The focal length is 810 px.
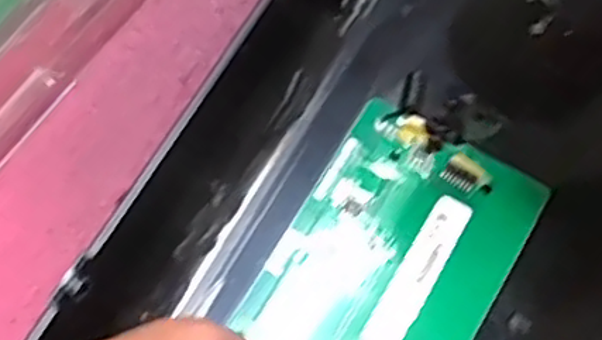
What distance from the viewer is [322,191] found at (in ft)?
0.792

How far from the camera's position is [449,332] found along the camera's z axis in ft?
0.746

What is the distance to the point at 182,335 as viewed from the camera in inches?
6.48

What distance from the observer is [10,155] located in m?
0.251

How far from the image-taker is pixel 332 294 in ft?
0.752

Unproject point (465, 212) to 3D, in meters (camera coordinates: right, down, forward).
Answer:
(0.048, 0.013, 0.238)

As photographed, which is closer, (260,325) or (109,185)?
(260,325)

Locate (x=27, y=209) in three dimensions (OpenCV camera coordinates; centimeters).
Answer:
(-8.5, 1.2, 24.7)

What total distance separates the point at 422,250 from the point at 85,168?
4.22 inches

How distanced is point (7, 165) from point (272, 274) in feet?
0.302

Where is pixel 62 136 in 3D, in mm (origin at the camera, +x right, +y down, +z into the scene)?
(-76, -11, 254)

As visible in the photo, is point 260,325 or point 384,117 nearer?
point 260,325

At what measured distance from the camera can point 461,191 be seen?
240 mm

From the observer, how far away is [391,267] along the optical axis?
0.233m

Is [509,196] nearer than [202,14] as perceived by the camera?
Yes

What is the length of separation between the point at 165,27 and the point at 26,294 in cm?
9.9

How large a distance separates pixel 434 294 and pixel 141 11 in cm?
13.4

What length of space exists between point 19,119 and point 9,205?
28 millimetres

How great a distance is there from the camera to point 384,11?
0.267 m

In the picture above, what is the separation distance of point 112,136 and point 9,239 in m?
0.045

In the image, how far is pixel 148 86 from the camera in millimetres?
262
